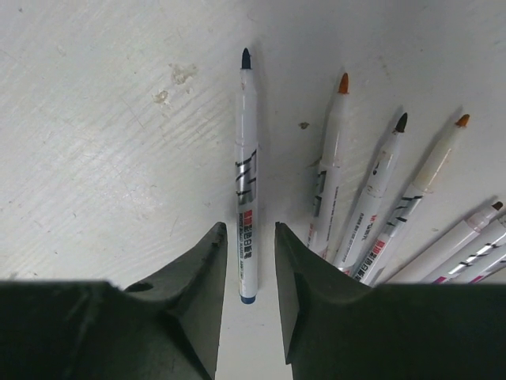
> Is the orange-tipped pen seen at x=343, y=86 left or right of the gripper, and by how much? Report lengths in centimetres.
It's 3.5 centimetres right.
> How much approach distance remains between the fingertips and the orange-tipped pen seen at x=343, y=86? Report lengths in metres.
It's 0.022 metres.
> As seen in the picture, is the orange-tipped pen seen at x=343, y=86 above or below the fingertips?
In the picture, the orange-tipped pen seen at x=343, y=86 is above the fingertips.
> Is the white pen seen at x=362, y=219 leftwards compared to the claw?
no
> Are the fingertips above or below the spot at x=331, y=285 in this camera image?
The fingertips appear above the spot at x=331, y=285 in the camera image.
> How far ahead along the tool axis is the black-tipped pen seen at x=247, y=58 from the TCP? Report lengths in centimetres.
About 2.9 centimetres.
